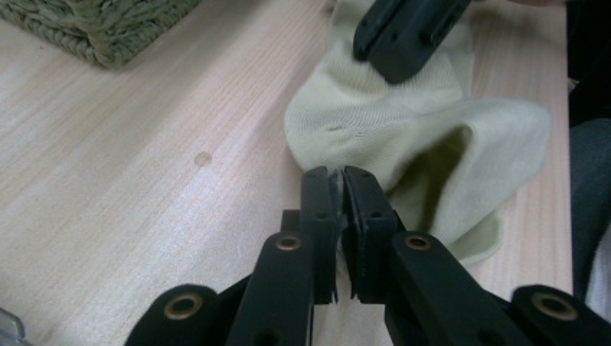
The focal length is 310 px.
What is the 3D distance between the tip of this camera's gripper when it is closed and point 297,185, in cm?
1.4

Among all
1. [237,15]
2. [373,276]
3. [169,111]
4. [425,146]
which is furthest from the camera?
[237,15]

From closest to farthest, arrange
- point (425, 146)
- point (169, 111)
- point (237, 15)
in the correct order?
1. point (425, 146)
2. point (169, 111)
3. point (237, 15)

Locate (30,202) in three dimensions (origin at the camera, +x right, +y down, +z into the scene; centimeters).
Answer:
(-8.5, 0.9, 9.6)

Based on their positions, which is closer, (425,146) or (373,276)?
(373,276)

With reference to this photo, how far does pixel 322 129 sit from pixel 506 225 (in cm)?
8.9

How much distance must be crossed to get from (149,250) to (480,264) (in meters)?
0.114

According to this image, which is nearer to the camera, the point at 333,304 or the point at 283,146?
the point at 333,304

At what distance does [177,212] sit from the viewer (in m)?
0.104

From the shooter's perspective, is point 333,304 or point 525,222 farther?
point 525,222

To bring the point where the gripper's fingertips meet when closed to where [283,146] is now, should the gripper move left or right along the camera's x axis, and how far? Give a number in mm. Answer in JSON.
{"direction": "left", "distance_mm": 19}

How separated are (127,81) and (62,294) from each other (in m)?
0.080

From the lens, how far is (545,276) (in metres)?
0.122

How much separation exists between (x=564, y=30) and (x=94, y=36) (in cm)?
28.7

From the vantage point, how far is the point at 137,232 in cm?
9.8

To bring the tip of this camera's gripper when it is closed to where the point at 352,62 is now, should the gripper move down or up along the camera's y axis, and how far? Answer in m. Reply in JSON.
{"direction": "up", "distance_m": 0.048}

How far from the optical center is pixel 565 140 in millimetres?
164

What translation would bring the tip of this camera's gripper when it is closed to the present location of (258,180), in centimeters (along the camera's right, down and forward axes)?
(-2.8, -0.3, 0.3)

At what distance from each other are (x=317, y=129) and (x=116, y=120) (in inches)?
2.93

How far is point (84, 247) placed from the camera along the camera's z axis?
0.093m

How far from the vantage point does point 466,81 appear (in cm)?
16.1

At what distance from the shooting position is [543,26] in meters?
0.217

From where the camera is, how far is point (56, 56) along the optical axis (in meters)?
0.122

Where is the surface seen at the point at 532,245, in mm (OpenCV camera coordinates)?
(94, 30, 128)

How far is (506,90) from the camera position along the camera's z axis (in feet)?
0.569

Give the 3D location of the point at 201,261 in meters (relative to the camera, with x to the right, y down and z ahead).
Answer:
(-0.033, 0.028, 0.098)

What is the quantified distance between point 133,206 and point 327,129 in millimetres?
70
